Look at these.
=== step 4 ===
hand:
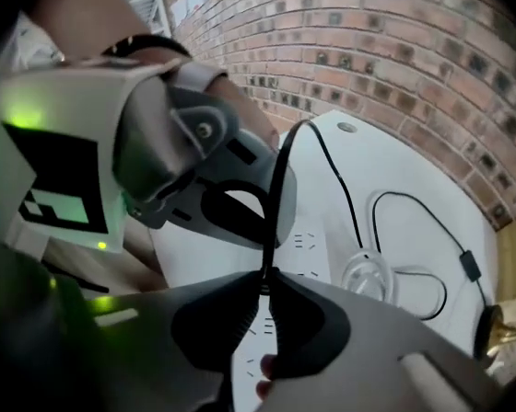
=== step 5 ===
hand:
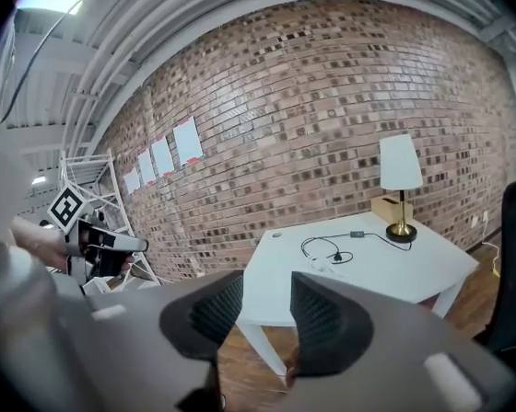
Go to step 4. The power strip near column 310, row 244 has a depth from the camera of 0.150 m.
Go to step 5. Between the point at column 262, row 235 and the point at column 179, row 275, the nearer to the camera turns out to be the point at column 262, row 235.
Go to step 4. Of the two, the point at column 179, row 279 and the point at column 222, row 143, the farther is the point at column 179, row 279.
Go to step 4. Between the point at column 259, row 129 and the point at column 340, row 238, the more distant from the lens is the point at column 340, row 238.
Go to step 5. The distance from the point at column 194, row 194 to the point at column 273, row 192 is 0.581 m.
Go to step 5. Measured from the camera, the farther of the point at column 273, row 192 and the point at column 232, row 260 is the point at column 232, row 260.
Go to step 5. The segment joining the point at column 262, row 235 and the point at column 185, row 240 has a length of 0.720 m.
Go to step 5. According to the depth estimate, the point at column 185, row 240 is 1.141 m from the camera.
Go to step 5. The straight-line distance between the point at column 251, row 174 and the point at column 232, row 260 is 0.673 m.
